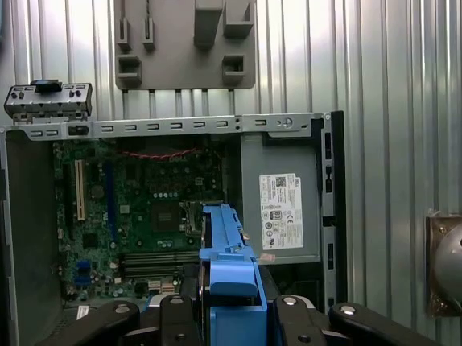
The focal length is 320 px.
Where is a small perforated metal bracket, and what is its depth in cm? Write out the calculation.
Pixel: (47, 104)
Opposite edges: (4, 103), (90, 98)
Size in the image = sqrt((90 - 4)**2 + (103 - 98)**2) = 86 px
True size ~ 9.2 cm
Distance from the camera = focal length * true size / size in the image = 320 * 9.2 / 86 = 34.2 cm
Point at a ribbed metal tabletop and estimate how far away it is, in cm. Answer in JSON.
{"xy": [381, 56], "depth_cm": 48.6}
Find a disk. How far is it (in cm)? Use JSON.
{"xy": [228, 269], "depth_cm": 12.0}
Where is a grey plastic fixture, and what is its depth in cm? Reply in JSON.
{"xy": [184, 32], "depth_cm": 46.8}
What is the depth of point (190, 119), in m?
0.306
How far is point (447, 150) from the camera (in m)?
0.491
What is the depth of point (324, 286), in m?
0.321
